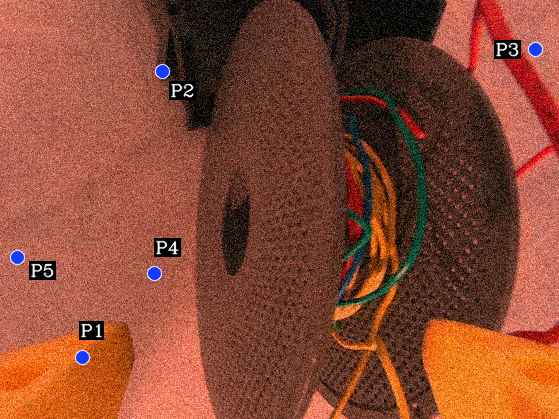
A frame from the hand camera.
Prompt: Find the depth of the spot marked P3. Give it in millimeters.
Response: 476 mm

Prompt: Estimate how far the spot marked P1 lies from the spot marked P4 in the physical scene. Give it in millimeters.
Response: 183 mm

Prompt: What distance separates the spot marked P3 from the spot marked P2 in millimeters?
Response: 515 mm

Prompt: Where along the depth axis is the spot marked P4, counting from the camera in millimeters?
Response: 249 mm

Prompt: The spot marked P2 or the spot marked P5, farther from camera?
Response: the spot marked P2

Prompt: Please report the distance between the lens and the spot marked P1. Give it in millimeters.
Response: 72 mm

